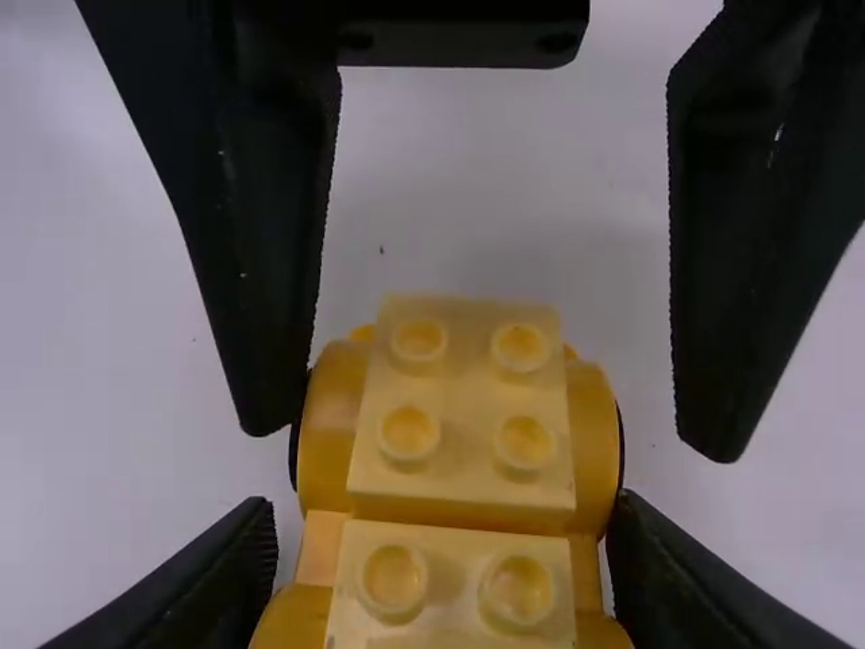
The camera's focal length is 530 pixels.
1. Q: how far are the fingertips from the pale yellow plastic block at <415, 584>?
I'd put it at 1.1 inches.
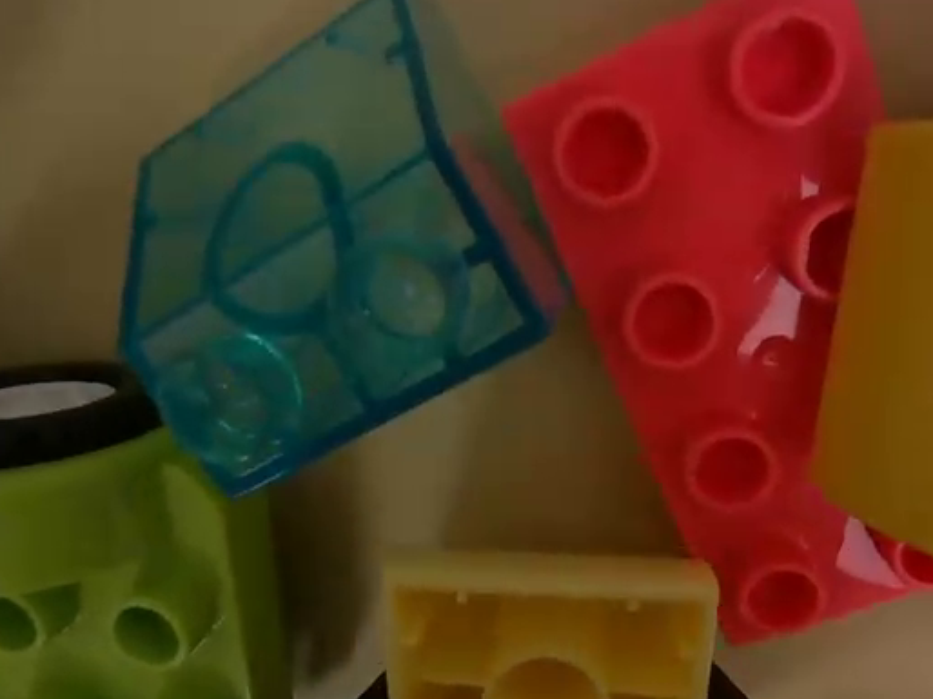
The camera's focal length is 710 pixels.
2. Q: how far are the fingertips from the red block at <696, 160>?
I'd put it at 2.7 inches.
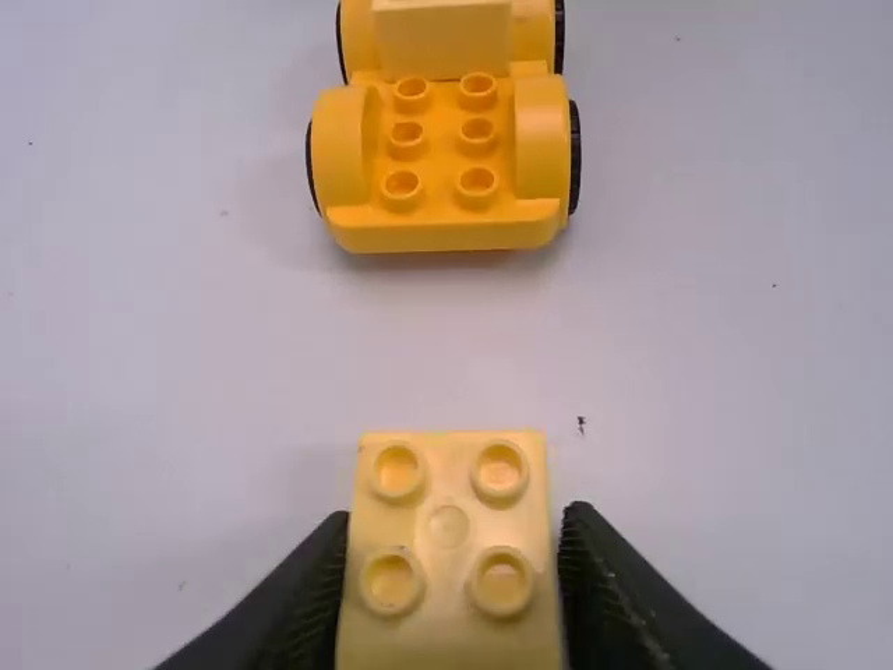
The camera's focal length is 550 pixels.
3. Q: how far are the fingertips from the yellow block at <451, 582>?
I'd put it at 0.6 inches.
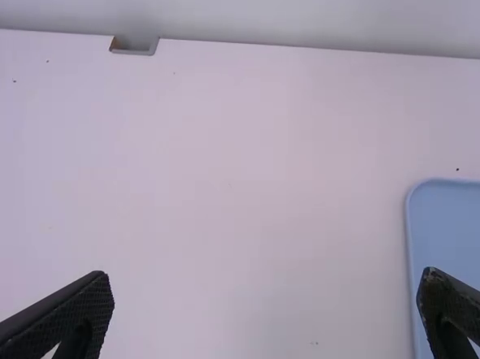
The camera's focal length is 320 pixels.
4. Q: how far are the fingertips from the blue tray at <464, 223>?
I'd put it at 12.1 inches.
